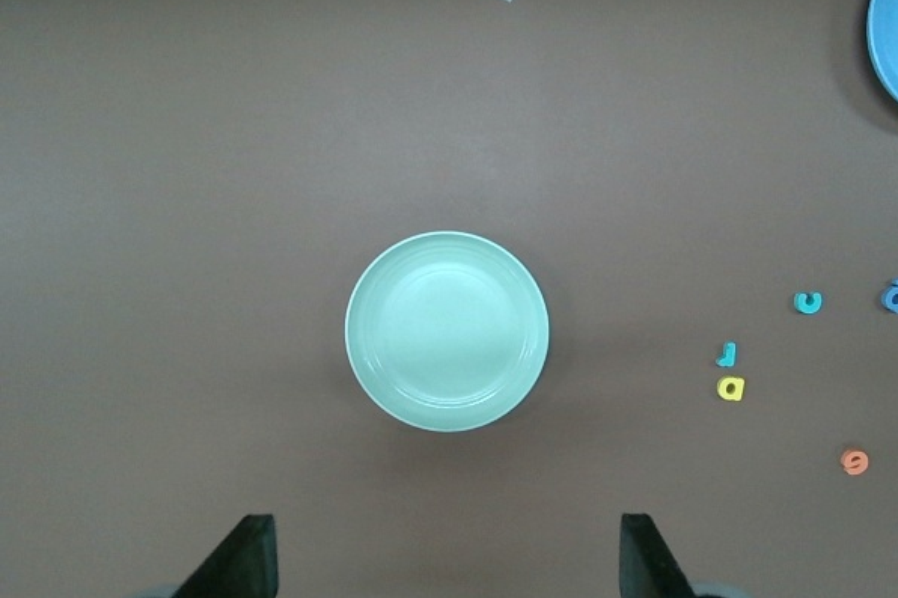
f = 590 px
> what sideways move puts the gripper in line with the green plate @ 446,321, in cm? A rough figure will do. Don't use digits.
three centimetres left
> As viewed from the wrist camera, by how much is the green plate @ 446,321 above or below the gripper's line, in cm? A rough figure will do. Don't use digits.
one centimetre up
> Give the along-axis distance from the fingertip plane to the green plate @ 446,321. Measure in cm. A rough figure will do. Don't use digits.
forty-two centimetres
